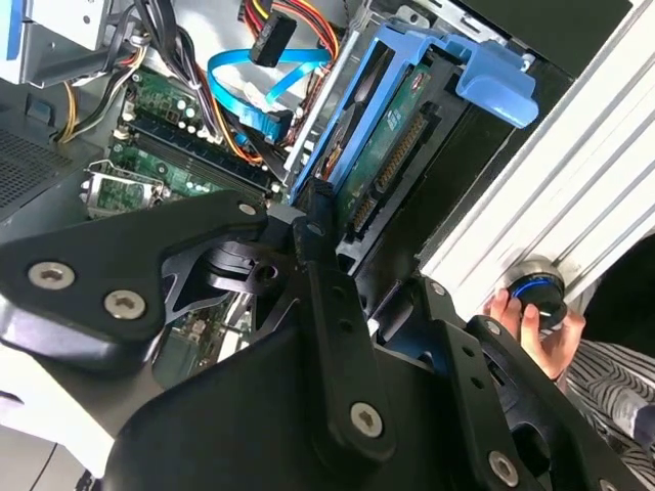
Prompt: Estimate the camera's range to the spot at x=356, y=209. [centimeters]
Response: Roughly 12.8 centimeters.

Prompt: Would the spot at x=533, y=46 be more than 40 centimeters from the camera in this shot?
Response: Nope.

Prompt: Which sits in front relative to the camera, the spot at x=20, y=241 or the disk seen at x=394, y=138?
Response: The spot at x=20, y=241.

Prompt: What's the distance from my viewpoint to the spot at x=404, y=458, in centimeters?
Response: Roughly 6.7 centimeters.

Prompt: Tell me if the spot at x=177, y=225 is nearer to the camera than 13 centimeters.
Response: Yep.

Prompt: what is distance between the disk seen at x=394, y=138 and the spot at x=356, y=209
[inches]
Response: Roughly 1.0 inches.

